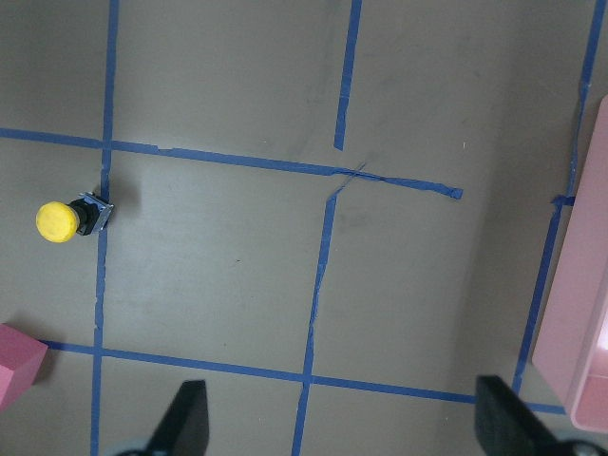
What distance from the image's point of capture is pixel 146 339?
1.675 ft

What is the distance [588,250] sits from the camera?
420mm

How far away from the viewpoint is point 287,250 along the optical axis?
484mm

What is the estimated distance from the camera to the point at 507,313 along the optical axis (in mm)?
489

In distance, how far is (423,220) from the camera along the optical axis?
0.473 meters

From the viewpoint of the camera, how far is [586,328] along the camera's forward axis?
0.400 m

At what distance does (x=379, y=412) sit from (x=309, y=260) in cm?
20.1

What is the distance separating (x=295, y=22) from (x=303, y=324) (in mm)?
320

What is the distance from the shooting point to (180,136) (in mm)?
464

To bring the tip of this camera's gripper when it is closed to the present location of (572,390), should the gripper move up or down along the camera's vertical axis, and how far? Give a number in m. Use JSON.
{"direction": "down", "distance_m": 0.091}

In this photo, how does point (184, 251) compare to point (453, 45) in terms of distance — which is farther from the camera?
point (184, 251)

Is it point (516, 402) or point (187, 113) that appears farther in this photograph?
point (187, 113)

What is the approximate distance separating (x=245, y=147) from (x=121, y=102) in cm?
13.8

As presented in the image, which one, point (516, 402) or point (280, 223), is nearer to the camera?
point (516, 402)

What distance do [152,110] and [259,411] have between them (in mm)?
362

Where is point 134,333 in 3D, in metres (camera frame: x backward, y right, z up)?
(-0.510, -0.197, -0.121)

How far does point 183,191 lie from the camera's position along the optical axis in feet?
1.561

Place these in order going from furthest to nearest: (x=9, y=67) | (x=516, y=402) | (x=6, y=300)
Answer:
(x=6, y=300) > (x=9, y=67) > (x=516, y=402)

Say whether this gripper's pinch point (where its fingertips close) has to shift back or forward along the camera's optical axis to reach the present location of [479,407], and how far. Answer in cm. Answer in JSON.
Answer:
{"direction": "back", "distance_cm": 1.8}

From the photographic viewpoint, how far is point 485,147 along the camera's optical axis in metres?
0.456

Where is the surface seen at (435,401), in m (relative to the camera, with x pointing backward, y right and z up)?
(-0.512, 0.152, -0.200)

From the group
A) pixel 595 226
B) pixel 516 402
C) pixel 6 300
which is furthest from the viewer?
pixel 6 300

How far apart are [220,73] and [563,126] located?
1.164 feet

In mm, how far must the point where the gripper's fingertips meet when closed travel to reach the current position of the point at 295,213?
325

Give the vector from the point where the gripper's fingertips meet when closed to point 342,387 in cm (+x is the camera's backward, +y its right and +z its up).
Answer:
(-35.3, 3.1, -12.6)

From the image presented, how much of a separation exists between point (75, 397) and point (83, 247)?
18.8cm

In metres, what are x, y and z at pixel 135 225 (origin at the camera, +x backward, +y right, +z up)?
(-0.485, -0.187, 0.004)
